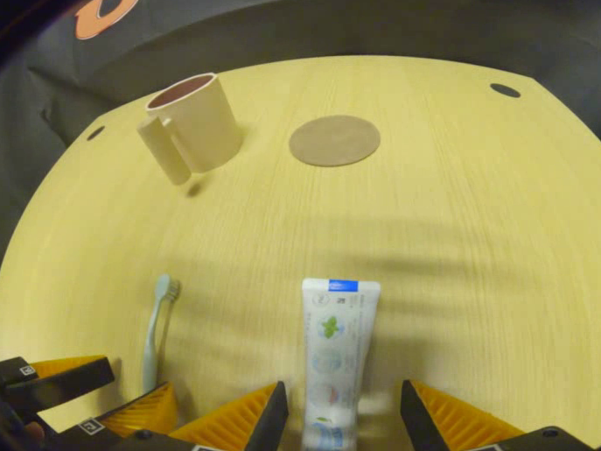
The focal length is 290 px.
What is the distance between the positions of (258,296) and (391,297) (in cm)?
9.0

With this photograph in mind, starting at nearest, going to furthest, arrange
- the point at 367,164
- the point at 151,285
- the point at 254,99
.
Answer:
the point at 151,285, the point at 367,164, the point at 254,99

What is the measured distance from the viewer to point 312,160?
0.258m

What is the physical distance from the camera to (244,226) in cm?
22.6

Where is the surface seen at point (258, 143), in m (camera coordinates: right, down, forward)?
(-0.048, -0.103, 0.297)

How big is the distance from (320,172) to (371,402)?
0.685 feet

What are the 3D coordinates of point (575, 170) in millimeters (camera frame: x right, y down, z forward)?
(307, -92, 201)

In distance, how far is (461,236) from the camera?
0.182 metres

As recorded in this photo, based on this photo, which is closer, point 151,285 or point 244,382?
point 244,382

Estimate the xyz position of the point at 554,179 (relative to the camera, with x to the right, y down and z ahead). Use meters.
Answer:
(0.255, -0.069, 0.198)

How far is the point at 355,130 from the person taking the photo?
0.280 metres

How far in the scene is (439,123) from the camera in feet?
0.885

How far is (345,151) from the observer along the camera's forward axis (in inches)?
10.22

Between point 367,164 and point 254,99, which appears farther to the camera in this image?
point 254,99

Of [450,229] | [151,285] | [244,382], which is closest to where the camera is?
[244,382]

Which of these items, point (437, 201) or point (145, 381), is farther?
point (437, 201)

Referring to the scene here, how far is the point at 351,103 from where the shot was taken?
1.047 ft

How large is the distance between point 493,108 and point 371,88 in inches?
6.81

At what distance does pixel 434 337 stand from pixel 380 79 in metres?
0.399

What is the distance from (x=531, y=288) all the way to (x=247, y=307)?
0.673 ft

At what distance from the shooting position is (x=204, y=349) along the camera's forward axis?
0.169m

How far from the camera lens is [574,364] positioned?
0.324ft

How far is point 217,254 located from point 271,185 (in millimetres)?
84
